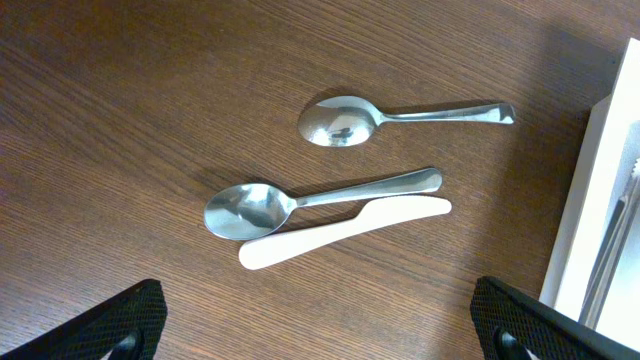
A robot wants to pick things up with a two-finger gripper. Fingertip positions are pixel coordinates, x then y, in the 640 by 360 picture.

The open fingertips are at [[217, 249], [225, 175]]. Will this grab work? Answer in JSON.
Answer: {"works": true}

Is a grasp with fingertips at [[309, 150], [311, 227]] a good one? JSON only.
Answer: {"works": false, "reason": "misses"}

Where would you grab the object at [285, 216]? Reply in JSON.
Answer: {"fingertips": [[252, 171], [257, 251]]}

